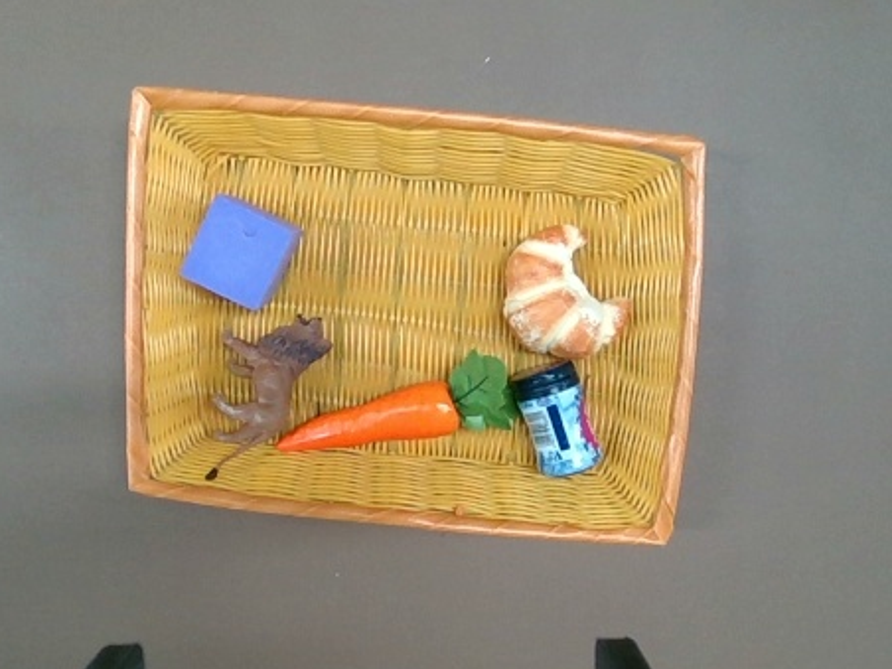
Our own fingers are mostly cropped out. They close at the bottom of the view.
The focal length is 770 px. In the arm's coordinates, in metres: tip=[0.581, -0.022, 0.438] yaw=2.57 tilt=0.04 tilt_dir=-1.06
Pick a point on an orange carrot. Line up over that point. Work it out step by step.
Orange carrot: at (417, 411)
Going straight down, the gripper lands at: (426, 403)
Error right in the image: about -0.007 m
Error up in the image: about -0.006 m
Image right, in the arm's axes = (cos(yaw), sin(yaw)) = (cos(2.57), sin(2.57)) = (-0.841, 0.541)
Image up, in the arm's axes = (-sin(yaw), cos(yaw)) = (-0.541, -0.841)
Move = error right * image right + error up * image up = -0.007 * (-0.841, 0.541) + (-0.006) * (-0.541, -0.841) = (0.009, 0.001) m
Goal = tip + move = (0.581, -0.022) + (0.009, 0.001) = (0.590, -0.021) m
Length of the move = sqrt(0.009^2 + 0.001^2) = 0.009 m
Lined up to begin with (within 0.02 m)? 0.009 < 0.02, so yes
